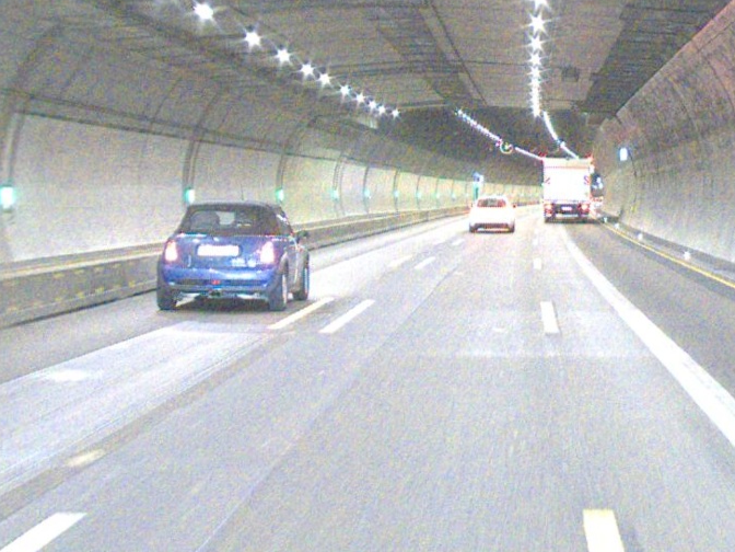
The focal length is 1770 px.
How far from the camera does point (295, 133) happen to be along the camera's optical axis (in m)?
77.5

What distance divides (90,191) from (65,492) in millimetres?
36239

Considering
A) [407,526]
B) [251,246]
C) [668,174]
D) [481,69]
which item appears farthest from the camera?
[668,174]

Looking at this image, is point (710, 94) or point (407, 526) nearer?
point (407, 526)

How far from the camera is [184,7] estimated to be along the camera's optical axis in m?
35.5

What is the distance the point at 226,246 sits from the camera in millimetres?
22320

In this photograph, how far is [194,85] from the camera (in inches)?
2071

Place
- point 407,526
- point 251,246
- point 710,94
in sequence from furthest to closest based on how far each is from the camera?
point 710,94 > point 251,246 > point 407,526

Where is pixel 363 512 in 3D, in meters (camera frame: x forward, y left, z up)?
(8.70, 0.01, -1.08)

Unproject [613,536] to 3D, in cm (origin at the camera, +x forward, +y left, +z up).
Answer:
(797, -111, -112)

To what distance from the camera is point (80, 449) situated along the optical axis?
10.9m

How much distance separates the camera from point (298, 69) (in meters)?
52.9

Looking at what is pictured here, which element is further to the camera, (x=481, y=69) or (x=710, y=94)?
(x=481, y=69)

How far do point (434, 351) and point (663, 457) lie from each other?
7.20 meters

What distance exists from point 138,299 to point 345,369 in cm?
1035

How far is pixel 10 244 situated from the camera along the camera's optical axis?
37.7 m

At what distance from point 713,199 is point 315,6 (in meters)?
14.5

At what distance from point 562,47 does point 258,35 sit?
31.1 ft

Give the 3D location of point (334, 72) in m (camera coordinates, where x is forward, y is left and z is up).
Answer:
(55.19, 1.01, 6.00)

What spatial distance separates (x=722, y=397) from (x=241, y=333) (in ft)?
24.2

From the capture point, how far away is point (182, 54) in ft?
148

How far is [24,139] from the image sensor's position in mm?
38969

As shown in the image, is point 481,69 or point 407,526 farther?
point 481,69
